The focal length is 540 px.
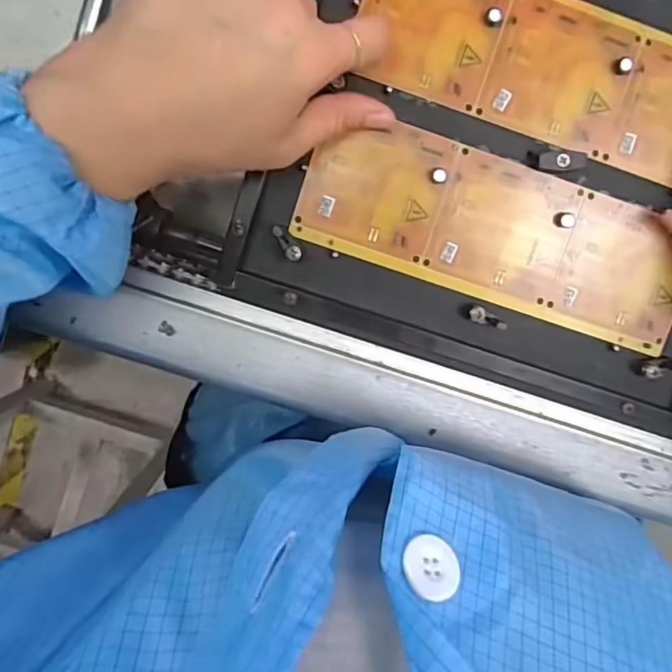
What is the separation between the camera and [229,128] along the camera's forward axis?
21.5 cm

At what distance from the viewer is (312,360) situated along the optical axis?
0.29 m

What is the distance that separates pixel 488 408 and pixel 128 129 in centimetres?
21.8

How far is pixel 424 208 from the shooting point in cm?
27.8

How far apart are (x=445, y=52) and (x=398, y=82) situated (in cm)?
2.8

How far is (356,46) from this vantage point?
0.717ft

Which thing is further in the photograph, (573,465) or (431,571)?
(573,465)

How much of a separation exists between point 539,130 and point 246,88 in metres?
0.15

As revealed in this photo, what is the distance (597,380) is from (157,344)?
0.24 meters

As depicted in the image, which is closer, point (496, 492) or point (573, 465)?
point (496, 492)

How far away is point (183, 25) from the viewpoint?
195 millimetres

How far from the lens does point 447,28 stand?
0.838 ft

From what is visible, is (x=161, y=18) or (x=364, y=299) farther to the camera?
(x=364, y=299)

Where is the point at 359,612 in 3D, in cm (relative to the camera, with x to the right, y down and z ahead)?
(0.9, 9.0, 19.0)

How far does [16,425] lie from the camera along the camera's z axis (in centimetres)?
107.6

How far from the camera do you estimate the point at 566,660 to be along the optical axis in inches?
7.04

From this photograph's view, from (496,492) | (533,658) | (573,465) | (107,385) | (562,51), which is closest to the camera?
(533,658)

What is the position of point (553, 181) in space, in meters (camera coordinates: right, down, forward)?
(0.115, -0.082, 0.270)

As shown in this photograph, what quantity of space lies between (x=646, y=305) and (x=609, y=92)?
11.6cm

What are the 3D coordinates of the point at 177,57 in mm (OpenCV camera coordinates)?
(-58, -104, 197)

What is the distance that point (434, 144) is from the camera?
27.0cm

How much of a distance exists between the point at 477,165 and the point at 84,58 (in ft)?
0.60

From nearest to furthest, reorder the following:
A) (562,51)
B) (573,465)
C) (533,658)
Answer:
(533,658) < (562,51) < (573,465)
